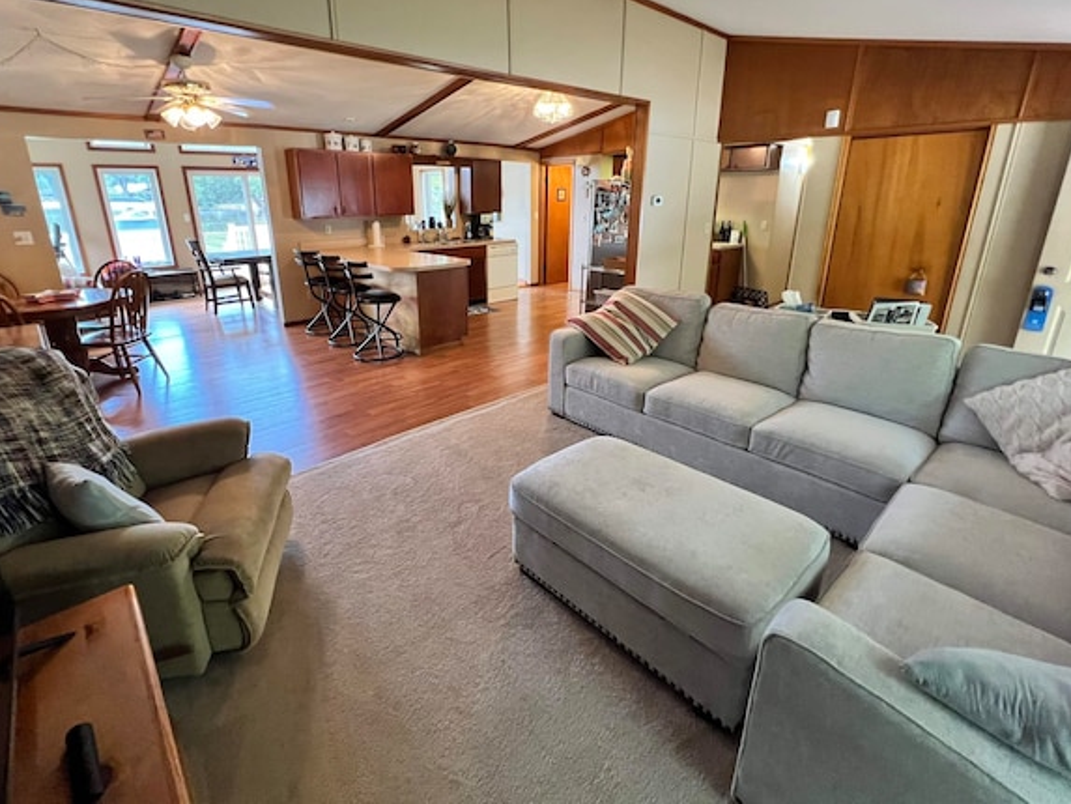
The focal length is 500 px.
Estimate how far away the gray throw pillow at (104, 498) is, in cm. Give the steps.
Opposite edges: (53, 462), (153, 524)
Real size ≈ 33.6 cm
Apparent size = √((153 − 53)² + (524 − 462)²) = 118 px
Depth = focal length × real size ÷ apparent size = 500 × 33.6 ÷ 118 = 142.4 cm
